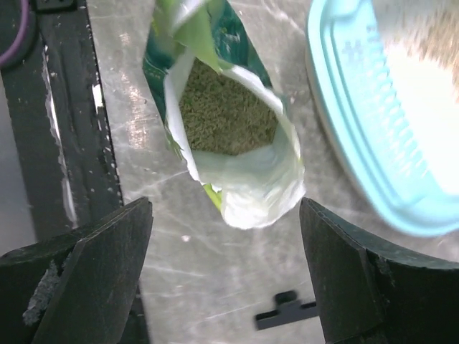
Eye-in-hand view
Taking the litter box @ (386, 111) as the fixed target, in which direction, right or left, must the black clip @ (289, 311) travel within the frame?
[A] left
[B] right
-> B
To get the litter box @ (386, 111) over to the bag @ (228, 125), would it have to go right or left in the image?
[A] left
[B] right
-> A
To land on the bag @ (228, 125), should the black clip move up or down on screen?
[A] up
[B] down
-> A
